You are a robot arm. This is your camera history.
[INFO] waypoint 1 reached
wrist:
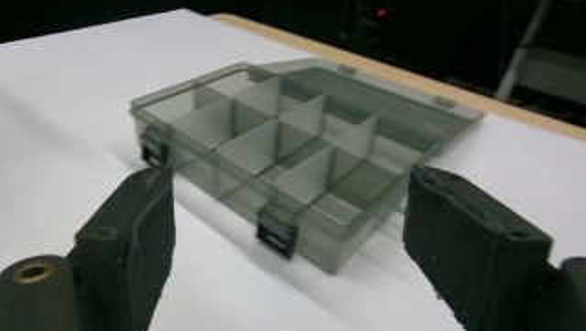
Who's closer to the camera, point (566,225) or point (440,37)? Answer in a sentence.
Comparing how far point (566,225) and point (440,37) are from the camera, the nearer is point (566,225).
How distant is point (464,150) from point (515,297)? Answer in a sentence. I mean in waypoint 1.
In the real scene, point (515,297) and point (464,150) are separated by 31.7cm, point to point.
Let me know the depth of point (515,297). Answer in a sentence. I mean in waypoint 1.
Seen from the camera, point (515,297) lies at a depth of 7.3cm.
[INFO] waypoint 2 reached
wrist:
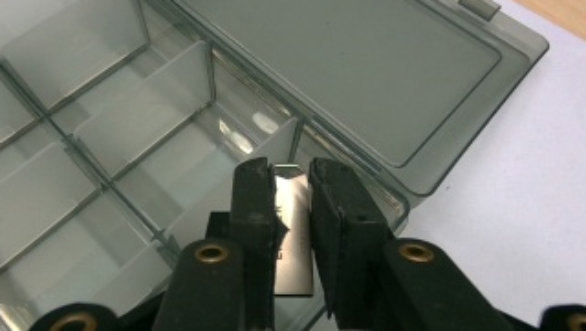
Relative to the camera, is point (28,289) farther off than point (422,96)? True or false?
false
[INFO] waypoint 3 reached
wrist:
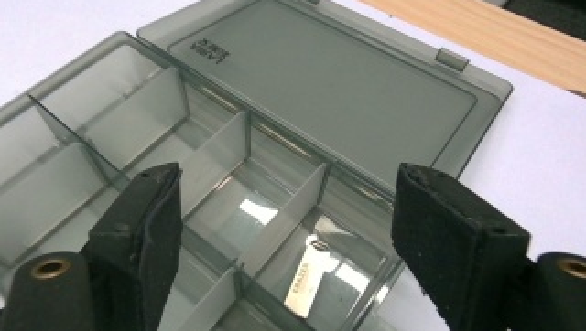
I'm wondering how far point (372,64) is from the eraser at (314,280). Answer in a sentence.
In the real scene, the eraser at (314,280) and point (372,64) are separated by 15.2cm, point to point.
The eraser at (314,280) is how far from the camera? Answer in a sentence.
In camera coordinates, the eraser at (314,280) has a depth of 19.2cm.
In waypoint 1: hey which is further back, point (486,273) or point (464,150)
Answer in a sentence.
When point (486,273) and point (464,150) are compared by camera distance, the farther is point (464,150).
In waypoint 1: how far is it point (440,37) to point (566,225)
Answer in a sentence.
The estimated distance from point (566,225) to point (440,37) is 162.1cm.
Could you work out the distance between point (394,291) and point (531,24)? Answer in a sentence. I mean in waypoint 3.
In the real scene, point (394,291) and point (531,24) are separated by 27.4cm, point to point.
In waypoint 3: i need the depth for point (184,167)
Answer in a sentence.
Measured from the camera, point (184,167) is 17.5cm away.
